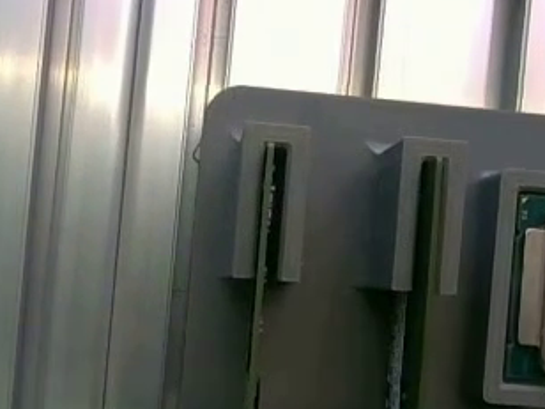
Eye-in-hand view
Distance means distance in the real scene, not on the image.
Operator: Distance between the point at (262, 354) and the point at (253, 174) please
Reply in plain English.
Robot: It's about 2 in.
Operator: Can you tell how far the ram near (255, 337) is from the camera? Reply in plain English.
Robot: That's 6 in.
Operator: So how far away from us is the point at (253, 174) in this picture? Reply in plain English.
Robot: Close to 6 in.
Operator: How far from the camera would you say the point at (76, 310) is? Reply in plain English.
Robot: 7 in.
